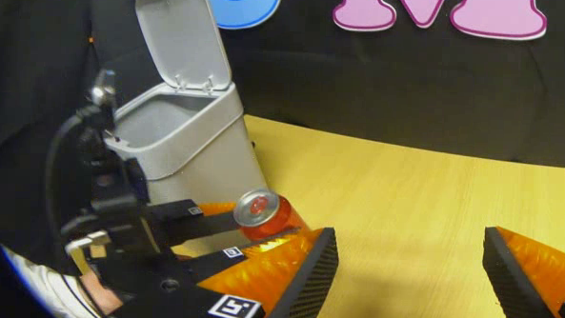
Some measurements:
The spot at (444, 23) and the spot at (291, 159) differ in depth, and the closer of them is the spot at (444, 23).
Ranking the spot at (555, 154) and the spot at (543, 317) by depth, the farther comes out as the spot at (555, 154).
Of the spot at (274, 122) and the spot at (498, 221), the one with the larger depth is the spot at (274, 122).
